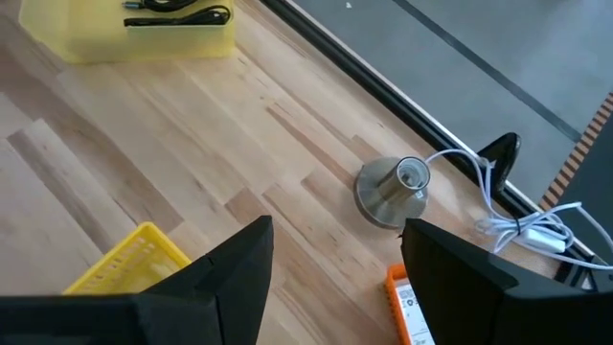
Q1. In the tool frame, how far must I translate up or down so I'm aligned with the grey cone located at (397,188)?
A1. down by 89 millimeters

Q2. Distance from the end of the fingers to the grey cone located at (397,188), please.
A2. about 277 millimeters

